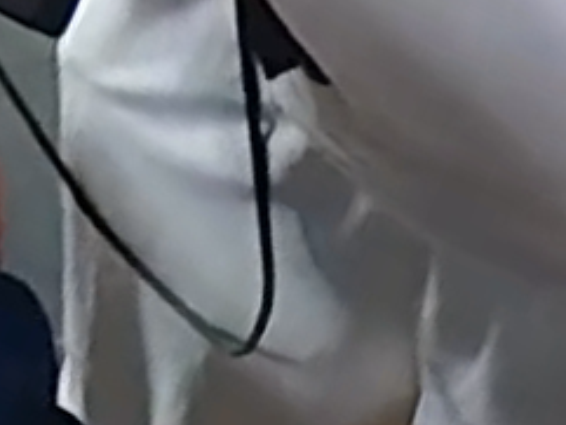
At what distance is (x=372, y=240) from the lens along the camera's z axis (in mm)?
583

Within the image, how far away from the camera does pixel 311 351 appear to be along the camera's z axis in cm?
70.7

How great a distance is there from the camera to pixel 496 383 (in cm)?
57.0

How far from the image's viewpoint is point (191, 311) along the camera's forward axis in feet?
2.546

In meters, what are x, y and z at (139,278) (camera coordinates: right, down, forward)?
(-0.072, 0.033, 0.809)

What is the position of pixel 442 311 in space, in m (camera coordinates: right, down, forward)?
(0.056, 0.034, 0.560)

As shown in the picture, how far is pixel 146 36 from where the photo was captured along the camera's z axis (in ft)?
2.067

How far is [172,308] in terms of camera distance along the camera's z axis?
2.622 ft

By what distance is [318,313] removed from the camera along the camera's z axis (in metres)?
0.677

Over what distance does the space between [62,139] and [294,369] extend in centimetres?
16.5

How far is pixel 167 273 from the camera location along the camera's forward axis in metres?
0.766

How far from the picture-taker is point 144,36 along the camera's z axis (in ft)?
2.070

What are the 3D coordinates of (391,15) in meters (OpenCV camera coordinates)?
(0.022, -0.041, 0.335)

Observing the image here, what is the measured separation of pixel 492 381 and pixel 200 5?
0.175m
